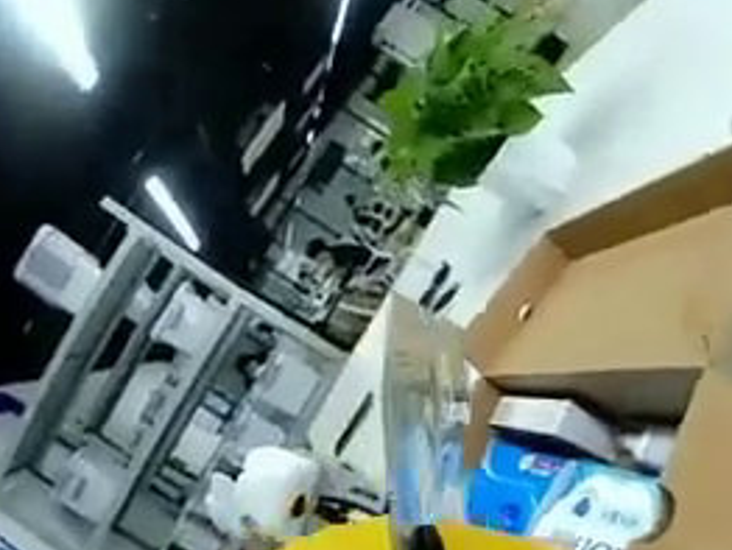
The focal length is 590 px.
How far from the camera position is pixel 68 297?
2.36 meters

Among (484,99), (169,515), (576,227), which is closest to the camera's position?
(576,227)

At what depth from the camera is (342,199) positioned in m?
5.93

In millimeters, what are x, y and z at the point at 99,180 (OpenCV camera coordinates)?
(-1755, -608, 3544)

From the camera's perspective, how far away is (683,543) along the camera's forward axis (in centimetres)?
23.3

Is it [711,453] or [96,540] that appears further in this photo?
[96,540]

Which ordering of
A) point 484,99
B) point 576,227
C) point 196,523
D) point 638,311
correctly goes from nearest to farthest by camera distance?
point 638,311 < point 576,227 < point 484,99 < point 196,523

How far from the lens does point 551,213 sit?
91.8 cm

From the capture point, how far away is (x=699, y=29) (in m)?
0.70

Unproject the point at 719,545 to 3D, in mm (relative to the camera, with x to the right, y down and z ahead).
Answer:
(177, 140, 236)

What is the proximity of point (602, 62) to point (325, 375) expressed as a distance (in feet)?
5.79

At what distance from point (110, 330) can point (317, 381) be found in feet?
3.56

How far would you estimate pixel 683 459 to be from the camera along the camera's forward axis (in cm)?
23.7

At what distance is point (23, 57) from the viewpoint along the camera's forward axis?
2.21m

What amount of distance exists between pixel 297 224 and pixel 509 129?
17.046ft

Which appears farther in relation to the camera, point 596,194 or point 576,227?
point 596,194

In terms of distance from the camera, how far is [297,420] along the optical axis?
2.44 meters

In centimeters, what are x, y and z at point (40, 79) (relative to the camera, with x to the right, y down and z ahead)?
(-159.2, -92.8, 242.6)

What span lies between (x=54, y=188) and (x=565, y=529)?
346.3 centimetres

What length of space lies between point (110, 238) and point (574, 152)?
11.482 ft

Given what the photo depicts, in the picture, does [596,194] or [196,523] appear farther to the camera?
[196,523]

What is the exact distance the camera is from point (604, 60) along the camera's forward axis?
114.6cm

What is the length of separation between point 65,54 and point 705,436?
115.50 inches
